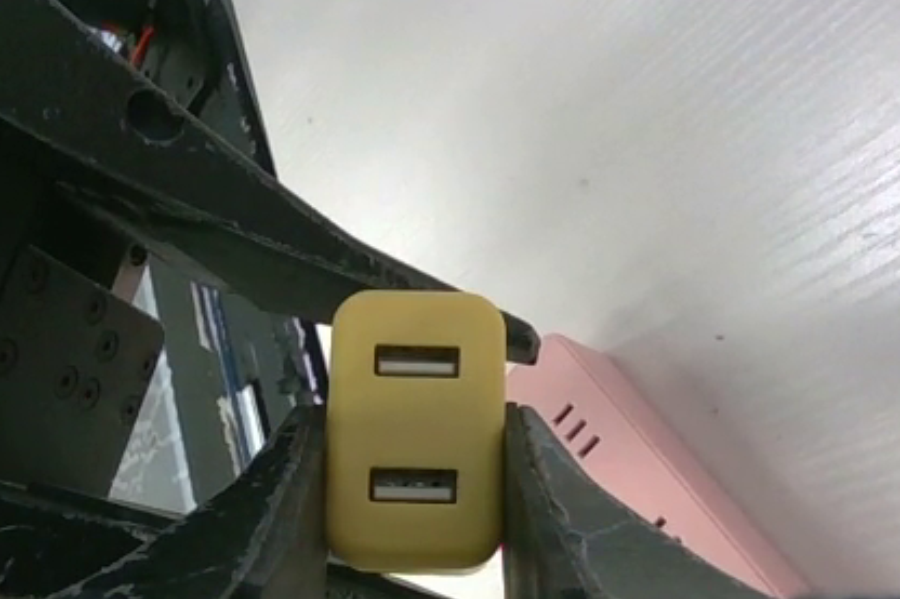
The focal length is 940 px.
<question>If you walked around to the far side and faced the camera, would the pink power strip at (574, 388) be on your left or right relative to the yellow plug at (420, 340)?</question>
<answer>left</answer>
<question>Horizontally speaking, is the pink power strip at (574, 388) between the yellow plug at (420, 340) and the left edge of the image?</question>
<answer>no</answer>
